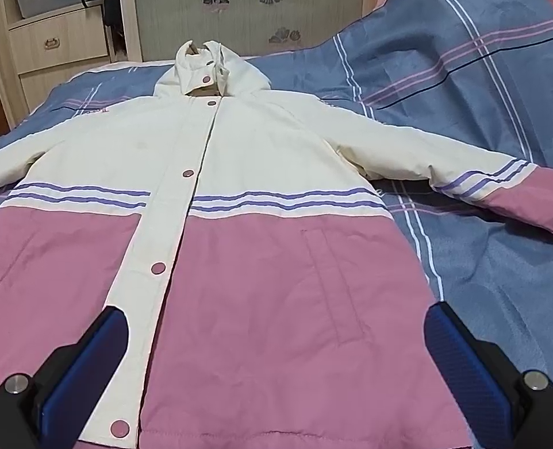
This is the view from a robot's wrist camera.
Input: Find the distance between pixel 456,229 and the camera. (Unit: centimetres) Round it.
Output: 40
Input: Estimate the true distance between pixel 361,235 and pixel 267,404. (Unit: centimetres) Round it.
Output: 21
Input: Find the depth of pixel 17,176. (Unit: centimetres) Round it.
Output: 46
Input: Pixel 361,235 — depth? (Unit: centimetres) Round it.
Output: 38
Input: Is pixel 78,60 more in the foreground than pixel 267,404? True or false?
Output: False
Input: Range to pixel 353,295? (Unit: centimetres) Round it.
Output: 32
